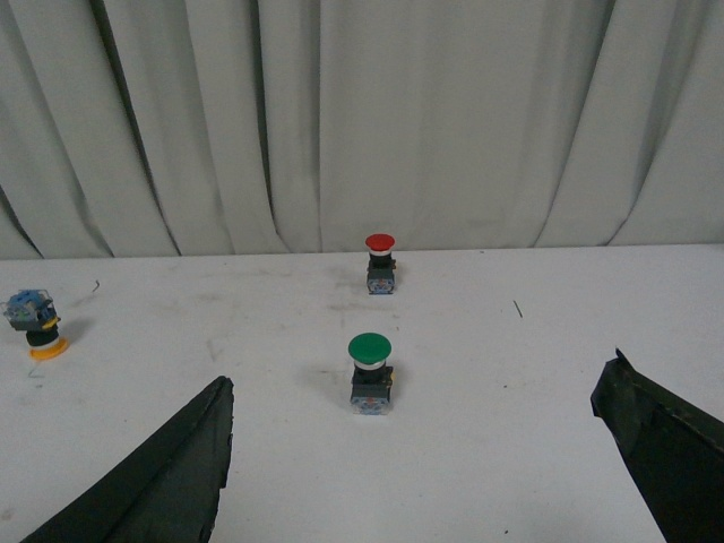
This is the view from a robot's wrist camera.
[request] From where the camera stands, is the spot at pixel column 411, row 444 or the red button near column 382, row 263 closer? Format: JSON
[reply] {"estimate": "spot at pixel column 411, row 444"}
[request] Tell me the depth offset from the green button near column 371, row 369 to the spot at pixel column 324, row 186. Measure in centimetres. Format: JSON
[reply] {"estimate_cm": 24.1}
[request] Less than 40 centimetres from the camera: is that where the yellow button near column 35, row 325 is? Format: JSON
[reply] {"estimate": false}
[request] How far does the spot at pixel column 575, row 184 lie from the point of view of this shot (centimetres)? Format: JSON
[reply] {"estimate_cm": 62.2}
